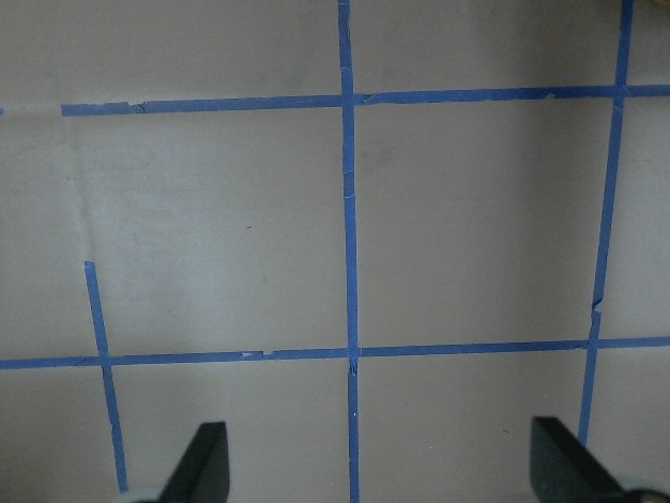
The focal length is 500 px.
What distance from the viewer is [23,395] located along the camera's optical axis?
1.659 feet

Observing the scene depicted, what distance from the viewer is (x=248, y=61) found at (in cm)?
42.4

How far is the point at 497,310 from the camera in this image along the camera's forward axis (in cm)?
48.2

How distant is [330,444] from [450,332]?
0.567 ft

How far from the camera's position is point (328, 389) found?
1.651 ft

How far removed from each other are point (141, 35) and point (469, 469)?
52.5 cm

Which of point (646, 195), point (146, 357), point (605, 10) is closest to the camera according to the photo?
point (605, 10)

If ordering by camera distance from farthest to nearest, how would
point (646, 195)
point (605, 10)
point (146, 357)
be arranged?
point (146, 357)
point (646, 195)
point (605, 10)

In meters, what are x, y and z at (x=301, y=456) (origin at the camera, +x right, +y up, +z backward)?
(-0.035, -0.215, -0.523)

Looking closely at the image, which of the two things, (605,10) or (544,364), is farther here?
(544,364)

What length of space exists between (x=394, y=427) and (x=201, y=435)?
0.411 meters

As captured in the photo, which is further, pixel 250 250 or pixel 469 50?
pixel 250 250

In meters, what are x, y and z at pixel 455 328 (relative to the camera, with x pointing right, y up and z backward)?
(0.118, -0.075, -0.486)

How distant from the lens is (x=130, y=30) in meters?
0.417

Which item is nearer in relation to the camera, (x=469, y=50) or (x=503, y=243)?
(x=469, y=50)

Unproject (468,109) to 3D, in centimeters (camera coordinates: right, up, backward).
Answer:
(11.6, 12.4, -43.4)

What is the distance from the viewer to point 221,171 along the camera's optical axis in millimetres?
447

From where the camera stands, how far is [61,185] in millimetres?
451

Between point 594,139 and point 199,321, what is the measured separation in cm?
40.2

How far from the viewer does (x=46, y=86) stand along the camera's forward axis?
1.407 ft

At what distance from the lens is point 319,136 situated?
1.442 feet

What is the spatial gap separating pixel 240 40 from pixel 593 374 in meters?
0.462

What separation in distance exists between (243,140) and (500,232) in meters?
0.249
